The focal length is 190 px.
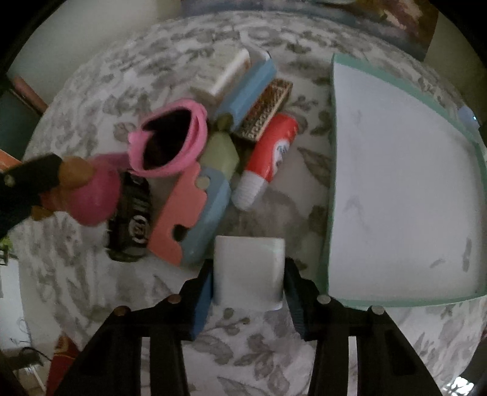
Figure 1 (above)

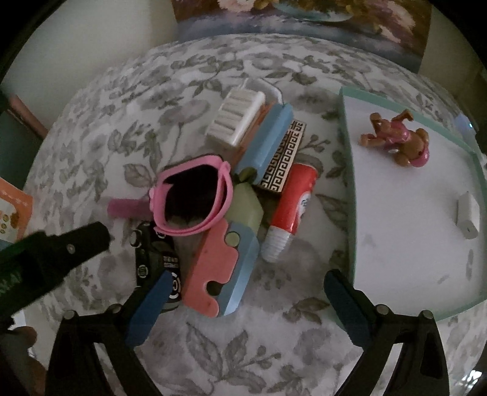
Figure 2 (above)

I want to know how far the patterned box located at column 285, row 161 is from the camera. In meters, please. 0.144 metres.
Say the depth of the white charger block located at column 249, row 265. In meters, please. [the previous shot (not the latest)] 0.098 metres.
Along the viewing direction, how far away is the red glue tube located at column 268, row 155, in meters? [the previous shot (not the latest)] 0.116 metres.
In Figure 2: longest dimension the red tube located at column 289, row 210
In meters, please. 0.075 metres.
